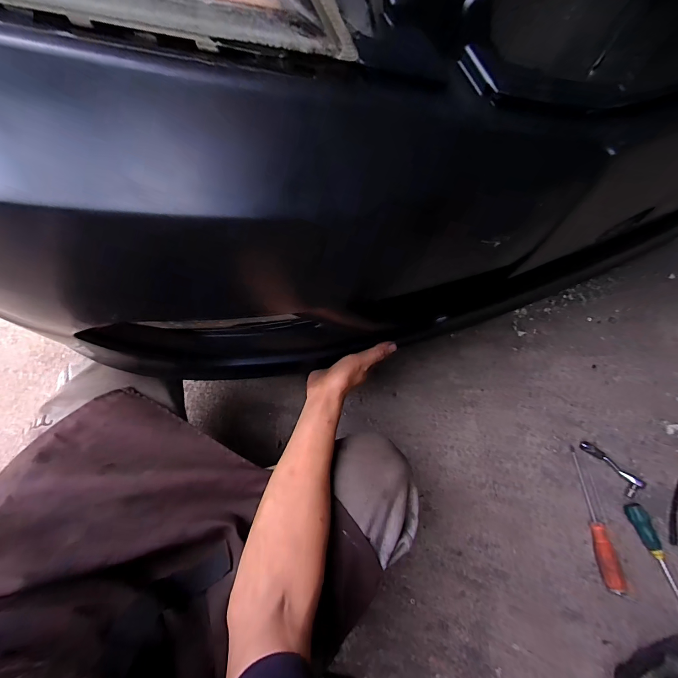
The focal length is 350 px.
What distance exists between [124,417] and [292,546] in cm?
29.9

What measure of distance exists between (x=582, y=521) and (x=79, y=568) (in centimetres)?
81.8

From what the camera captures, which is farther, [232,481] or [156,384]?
[156,384]

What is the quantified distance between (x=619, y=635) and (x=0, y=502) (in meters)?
0.944

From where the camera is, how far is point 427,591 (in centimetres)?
62.3

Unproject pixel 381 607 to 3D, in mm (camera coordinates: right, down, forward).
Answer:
(76, 490, 607)

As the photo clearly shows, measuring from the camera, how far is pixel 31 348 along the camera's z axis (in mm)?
854

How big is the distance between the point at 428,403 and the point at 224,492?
511 mm

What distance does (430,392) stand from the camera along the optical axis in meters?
0.804

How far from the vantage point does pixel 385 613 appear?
1.982 ft

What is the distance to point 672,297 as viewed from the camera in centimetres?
90.9

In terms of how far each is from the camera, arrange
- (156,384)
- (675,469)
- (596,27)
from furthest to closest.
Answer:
(675,469)
(156,384)
(596,27)

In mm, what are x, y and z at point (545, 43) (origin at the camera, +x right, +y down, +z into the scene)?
(217, -309, 386)

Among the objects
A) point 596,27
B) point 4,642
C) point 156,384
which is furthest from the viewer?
point 156,384

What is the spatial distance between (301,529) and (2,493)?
339 millimetres

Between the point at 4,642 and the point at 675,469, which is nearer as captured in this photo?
the point at 4,642

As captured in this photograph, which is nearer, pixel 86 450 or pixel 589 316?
pixel 86 450

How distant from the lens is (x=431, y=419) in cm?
76.9

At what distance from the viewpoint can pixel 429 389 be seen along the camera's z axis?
809mm

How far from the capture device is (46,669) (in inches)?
10.67

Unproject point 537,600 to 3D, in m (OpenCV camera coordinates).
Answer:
(0.357, 0.472, 0.606)

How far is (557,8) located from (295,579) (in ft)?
1.995

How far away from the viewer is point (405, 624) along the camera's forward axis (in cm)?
60.0
